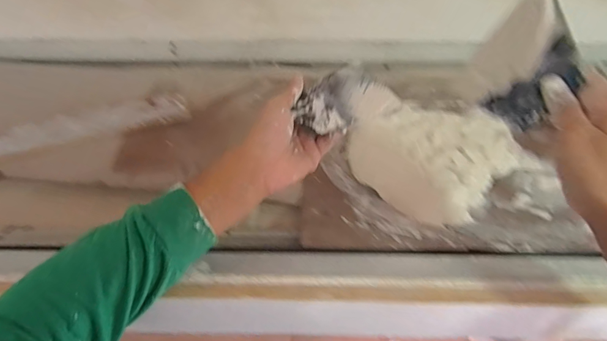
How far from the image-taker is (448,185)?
53.1 centimetres

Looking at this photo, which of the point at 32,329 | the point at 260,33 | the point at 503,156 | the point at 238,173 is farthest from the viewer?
the point at 260,33

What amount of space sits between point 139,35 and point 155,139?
27.0cm

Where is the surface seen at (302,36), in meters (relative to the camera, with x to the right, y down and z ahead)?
(-0.002, -0.248, 0.752)

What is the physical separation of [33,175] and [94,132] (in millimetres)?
99

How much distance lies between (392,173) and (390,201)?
0.169 feet

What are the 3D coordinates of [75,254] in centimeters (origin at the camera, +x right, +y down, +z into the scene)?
(-19.1, 7.1, 34.1)

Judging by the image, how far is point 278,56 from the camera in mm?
764

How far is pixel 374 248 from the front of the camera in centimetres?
45.7

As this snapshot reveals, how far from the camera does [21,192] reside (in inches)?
21.94

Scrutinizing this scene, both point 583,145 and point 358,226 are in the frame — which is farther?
point 358,226

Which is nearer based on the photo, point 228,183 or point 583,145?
point 583,145

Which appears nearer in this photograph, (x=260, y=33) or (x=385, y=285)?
(x=385, y=285)

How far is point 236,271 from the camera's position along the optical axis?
426mm

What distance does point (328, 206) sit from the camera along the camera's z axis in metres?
0.535

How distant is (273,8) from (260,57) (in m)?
0.090

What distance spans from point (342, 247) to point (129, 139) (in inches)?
13.54

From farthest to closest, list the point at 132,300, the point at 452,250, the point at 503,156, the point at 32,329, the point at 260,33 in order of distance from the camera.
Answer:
the point at 260,33 → the point at 503,156 → the point at 452,250 → the point at 132,300 → the point at 32,329

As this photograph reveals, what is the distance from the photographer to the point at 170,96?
0.622m

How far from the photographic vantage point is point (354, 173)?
586 millimetres

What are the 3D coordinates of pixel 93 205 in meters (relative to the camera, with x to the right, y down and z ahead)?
(-0.283, 0.048, 0.549)

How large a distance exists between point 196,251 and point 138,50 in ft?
1.754

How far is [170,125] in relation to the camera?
60.9 cm
